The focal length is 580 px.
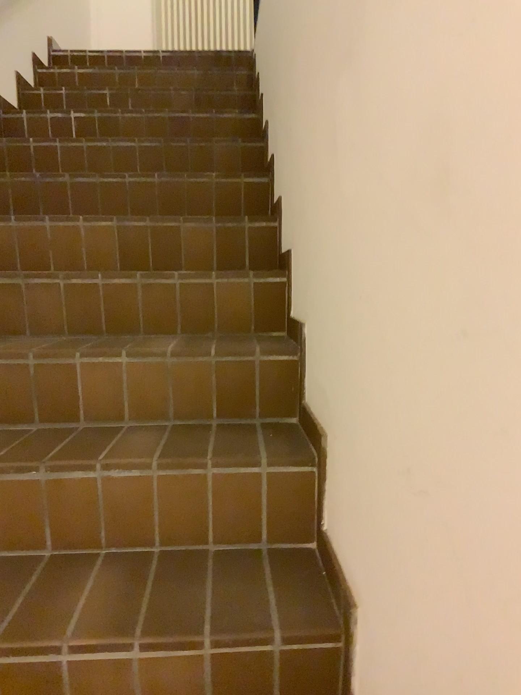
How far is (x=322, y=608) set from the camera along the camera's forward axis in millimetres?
926

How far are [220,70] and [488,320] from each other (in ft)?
10.6

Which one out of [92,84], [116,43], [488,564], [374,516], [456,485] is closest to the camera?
[488,564]

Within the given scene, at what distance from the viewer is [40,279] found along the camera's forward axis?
1.64 metres

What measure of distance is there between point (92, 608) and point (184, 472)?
0.28m

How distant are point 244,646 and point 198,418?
60 centimetres

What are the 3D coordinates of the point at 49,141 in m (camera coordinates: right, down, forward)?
(-0.87, -0.82, 2.42)

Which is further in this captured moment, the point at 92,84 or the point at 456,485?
the point at 92,84

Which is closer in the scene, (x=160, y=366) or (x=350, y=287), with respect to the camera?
(x=350, y=287)

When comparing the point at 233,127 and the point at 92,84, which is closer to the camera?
the point at 233,127

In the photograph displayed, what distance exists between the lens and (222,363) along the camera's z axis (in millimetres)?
1383

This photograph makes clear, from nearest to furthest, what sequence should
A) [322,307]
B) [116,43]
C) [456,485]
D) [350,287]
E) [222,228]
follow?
[456,485] → [350,287] → [322,307] → [222,228] → [116,43]

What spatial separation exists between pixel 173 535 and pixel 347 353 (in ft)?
1.73

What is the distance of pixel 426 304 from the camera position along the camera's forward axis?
0.56 meters

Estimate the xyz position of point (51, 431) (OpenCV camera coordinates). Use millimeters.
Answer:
(-468, 207, 1312)

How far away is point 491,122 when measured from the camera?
0.42 m

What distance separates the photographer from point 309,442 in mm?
1179

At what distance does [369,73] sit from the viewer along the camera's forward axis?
0.77 metres

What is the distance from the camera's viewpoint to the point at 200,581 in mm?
1013

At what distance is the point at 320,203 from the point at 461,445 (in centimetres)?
77

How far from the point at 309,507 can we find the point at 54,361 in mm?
681

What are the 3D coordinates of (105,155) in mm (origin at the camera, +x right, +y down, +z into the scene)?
(-622, -750, 2361)

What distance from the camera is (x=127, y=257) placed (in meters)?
1.86
